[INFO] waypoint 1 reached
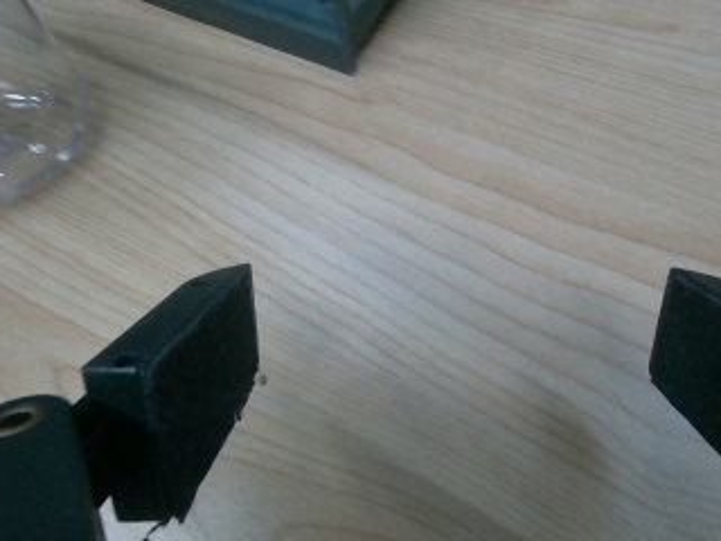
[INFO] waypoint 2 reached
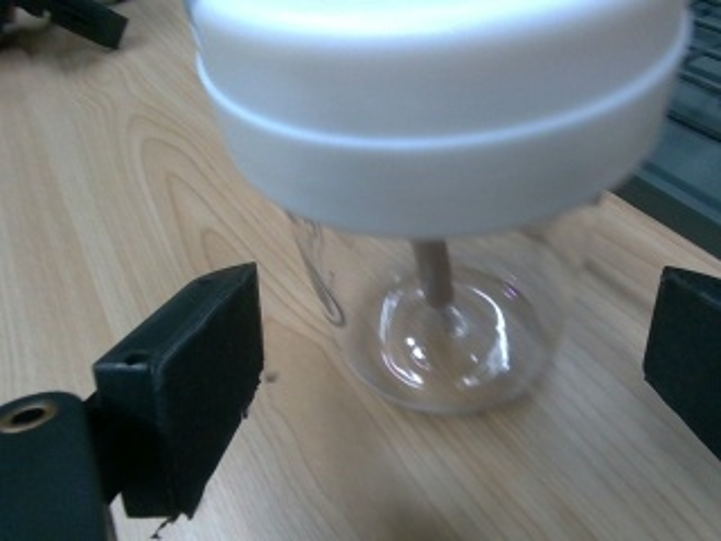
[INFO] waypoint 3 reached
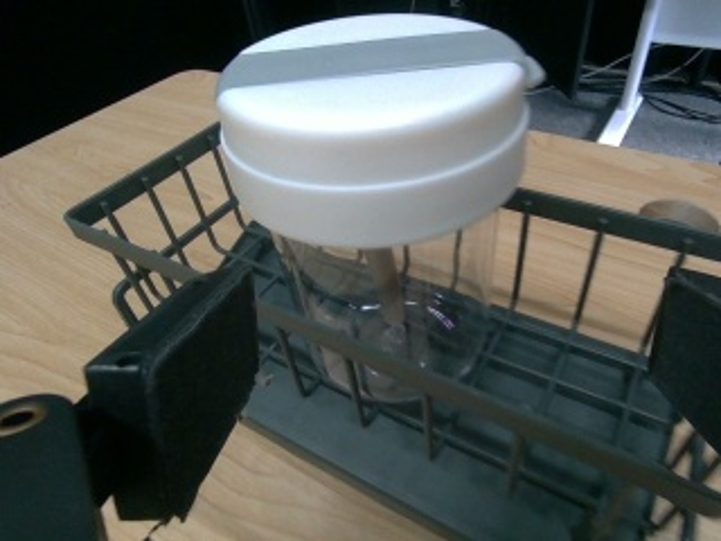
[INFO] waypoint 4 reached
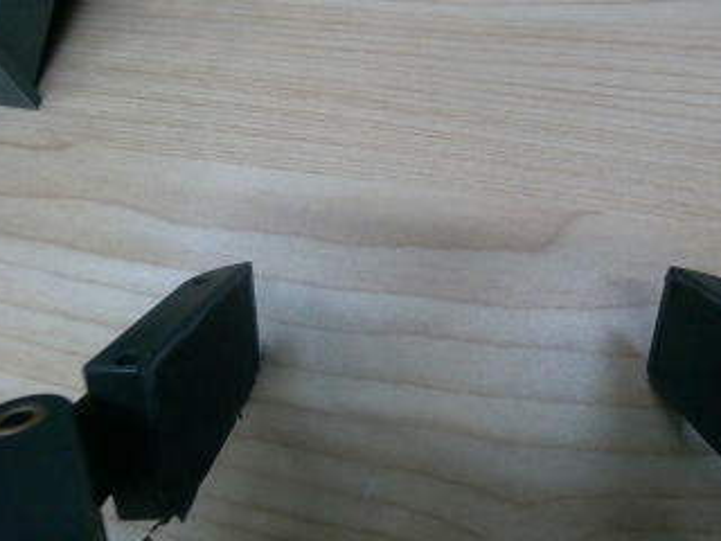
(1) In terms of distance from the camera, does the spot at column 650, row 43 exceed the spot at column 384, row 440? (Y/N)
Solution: Y
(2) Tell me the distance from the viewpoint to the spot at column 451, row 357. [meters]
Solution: 0.101 m
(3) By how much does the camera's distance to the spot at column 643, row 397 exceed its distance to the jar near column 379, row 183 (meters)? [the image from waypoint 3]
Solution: 0.075 m
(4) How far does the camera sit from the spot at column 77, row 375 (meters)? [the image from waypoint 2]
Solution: 0.176 m
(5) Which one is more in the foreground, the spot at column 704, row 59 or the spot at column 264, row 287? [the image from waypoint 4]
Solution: The spot at column 264, row 287
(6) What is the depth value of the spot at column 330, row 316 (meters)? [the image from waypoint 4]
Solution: 0.108 m
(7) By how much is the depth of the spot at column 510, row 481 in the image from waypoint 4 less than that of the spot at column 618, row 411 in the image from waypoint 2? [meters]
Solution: 0.045 m
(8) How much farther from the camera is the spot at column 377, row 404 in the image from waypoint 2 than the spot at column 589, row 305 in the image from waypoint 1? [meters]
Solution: 0.020 m
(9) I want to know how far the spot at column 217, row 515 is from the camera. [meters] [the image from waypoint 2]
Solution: 0.137 m
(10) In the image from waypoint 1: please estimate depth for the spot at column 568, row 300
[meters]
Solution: 0.130 m
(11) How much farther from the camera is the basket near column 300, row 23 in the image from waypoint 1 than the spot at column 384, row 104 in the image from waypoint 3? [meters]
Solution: 0.086 m
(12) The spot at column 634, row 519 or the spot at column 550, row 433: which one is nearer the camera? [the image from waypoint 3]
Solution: The spot at column 550, row 433
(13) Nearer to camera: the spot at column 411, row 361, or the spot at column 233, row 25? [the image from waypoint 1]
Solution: The spot at column 411, row 361
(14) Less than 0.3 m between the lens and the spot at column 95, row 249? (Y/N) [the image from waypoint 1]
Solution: Y
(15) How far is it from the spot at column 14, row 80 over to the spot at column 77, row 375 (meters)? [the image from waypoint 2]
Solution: 0.265 m
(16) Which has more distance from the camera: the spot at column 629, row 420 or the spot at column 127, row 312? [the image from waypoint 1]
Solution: The spot at column 127, row 312
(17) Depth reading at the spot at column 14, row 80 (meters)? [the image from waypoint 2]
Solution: 0.341 m
